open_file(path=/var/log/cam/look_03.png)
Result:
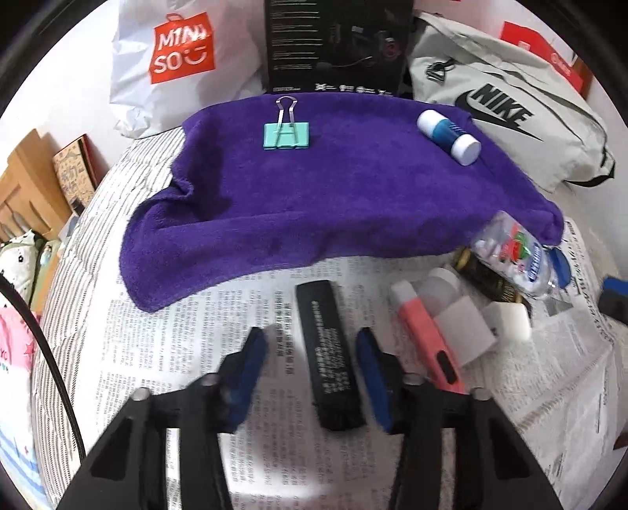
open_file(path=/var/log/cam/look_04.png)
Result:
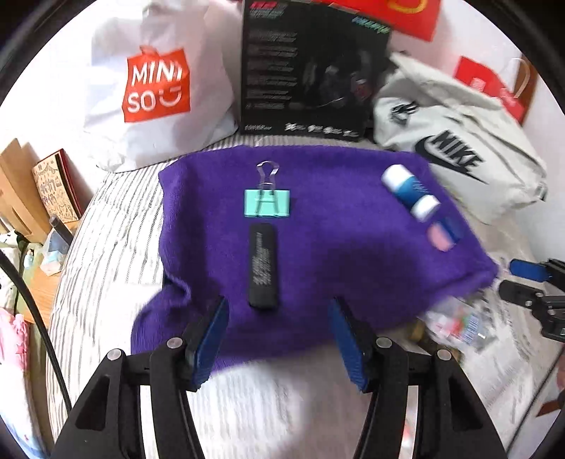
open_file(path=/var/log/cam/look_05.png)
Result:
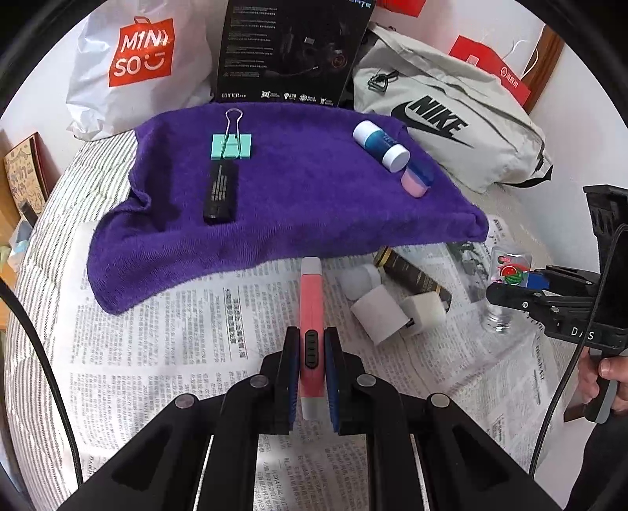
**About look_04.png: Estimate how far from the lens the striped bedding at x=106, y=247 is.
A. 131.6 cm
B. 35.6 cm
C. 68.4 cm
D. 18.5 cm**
D

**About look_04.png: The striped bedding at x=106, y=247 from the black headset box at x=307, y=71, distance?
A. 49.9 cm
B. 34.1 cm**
B

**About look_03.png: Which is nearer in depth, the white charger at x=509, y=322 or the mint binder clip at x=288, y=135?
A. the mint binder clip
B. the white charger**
B

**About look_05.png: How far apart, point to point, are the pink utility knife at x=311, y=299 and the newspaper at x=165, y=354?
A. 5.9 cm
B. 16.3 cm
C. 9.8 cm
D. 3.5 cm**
C

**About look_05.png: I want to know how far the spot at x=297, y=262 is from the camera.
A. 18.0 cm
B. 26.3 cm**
A

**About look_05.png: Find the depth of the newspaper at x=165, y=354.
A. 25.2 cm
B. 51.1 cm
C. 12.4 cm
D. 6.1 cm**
C

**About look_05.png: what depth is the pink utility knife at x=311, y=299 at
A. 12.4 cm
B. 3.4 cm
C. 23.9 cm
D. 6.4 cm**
A

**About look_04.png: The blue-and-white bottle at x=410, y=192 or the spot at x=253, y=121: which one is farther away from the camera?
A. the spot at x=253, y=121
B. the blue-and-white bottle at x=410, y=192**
A

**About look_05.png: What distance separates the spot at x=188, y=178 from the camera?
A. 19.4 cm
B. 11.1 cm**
A

